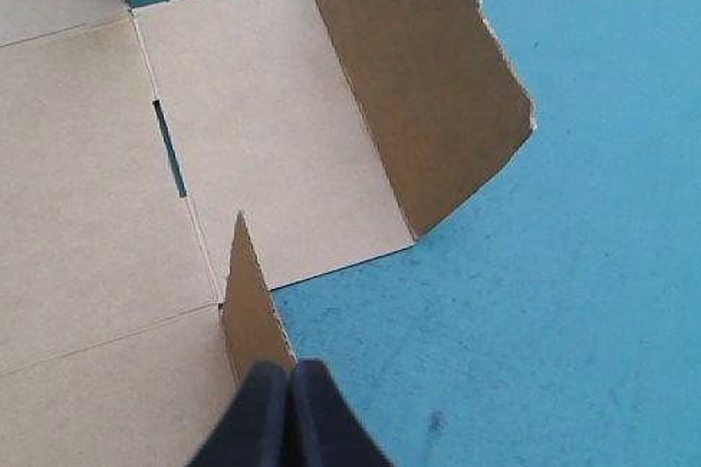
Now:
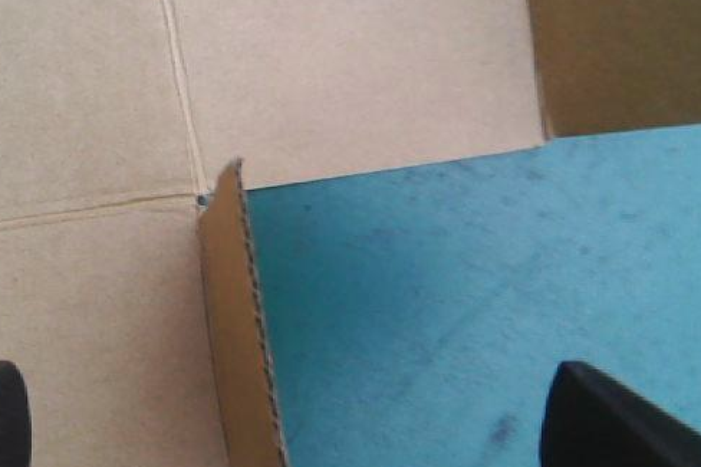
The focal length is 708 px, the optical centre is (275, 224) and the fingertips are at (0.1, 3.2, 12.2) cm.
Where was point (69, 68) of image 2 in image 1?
[137, 246]
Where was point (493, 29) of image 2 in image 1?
[371, 189]
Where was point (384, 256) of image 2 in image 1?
[337, 323]
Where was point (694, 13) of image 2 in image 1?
[450, 145]
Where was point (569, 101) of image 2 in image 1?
[417, 214]
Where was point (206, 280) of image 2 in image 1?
[230, 349]
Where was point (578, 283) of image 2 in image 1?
[456, 320]
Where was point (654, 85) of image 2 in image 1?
[447, 187]
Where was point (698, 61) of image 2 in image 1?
[459, 166]
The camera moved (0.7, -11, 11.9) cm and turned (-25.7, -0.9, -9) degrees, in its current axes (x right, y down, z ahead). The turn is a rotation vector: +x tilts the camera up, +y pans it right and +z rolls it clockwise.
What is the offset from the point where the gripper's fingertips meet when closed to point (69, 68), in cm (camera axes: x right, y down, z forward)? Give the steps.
Same point in image 1: (137, 246)
Lens distortion: small
With the camera's turn undone = (137, 246) rotated by (25.7, 0.9, 9) degrees = (160, -113)
Disparity in y = -113 - 68 = -181 px
Pixels from centre = -113 - 224 = -337 px
Depth = (focal length * move down - pixels from centre * move ahead) / disparity = (708 * (-11) - (-337) * 11.9) / (-181) = (-7788 - (-4010.3)) / (-181) = -3777.7 / (-181) = 20.9 cm
Right of the camera = (x - centre x) * depth / focal length = (69 - 275) * 20.9 / 708 = -6.1 cm
Down from the camera = (y - centre y) * depth / focal length = (68 - 224) * 20.9 / 708 = -4.6 cm
From the fingertips = (right, down, depth) - fingertips = (-6.1, -4.6, 20.9) - (0.1, 3.2, 12.2) = (-6.2, -7.8, 8.7) cm
Would the fingertips close on that exact spot? no
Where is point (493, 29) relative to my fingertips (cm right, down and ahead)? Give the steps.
Same point in image 1: (371, 189)
Lens distortion: small
With the camera's turn undone = (371, 189) rotated by (25.7, 0.9, 9) degrees = (428, -140)
Disparity in y = -140 - 29 = -169 px
Pixels from centre = -140 - 224 = -364 px
Depth = (focal length * move down - pixels from centre * move ahead) / disparity = (708 * (-11) - (-364) * 11.9) / (-169) = (-7788 - (-4331.6)) / (-169) = -3456.4 / (-169) = 20.5 cm
Right of the camera = (x - centre x) * depth / focal length = (493 - 275) * 20.5 / 708 = 6.3 cm
Down from the camera = (y - centre y) * depth / focal length = (29 - 224) * 20.5 / 708 = -5.6 cm
From the fingertips = (right, down, depth) - fingertips = (6.3, -5.6, 20.5) - (0.1, 3.2, 12.2) = (6.2, -8.8, 8.3) cm
Would the fingertips close on that exact spot? no
